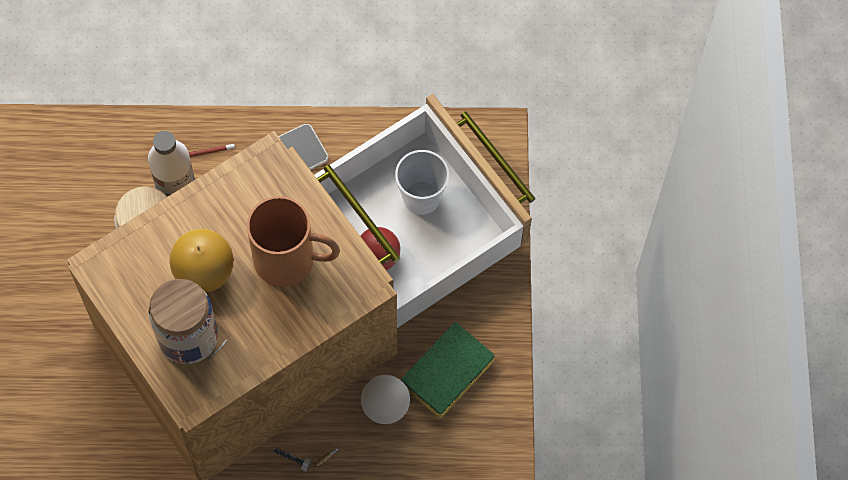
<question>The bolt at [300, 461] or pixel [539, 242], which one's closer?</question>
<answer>bolt at [300, 461]</answer>
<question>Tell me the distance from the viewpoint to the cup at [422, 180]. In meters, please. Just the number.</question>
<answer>2.8</answer>
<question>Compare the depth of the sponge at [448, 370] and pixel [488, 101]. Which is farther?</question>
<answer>pixel [488, 101]</answer>
